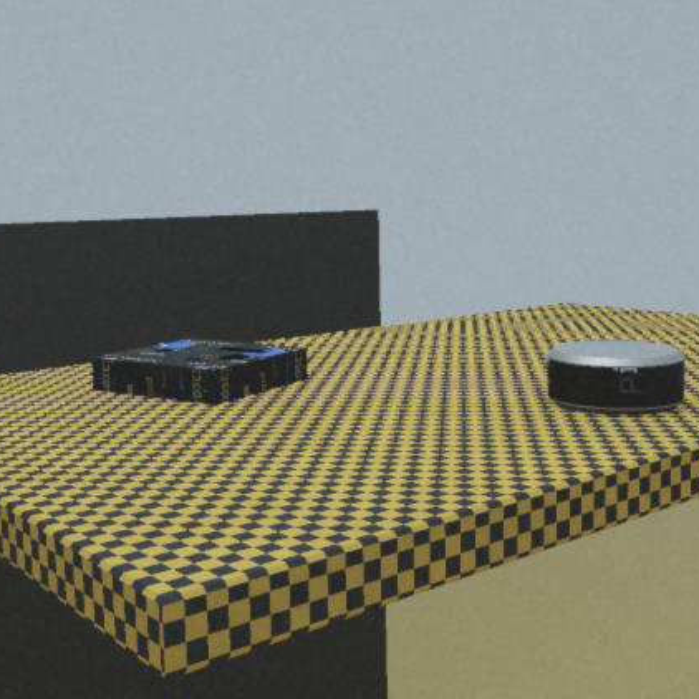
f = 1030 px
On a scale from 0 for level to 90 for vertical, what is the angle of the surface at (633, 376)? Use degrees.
90
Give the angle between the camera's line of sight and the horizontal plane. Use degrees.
9
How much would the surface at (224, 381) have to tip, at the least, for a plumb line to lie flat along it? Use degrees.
0
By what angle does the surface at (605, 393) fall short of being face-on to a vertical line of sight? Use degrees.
90
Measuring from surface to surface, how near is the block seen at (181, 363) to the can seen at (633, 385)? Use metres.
0.186
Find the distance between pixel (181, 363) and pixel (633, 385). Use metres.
0.299
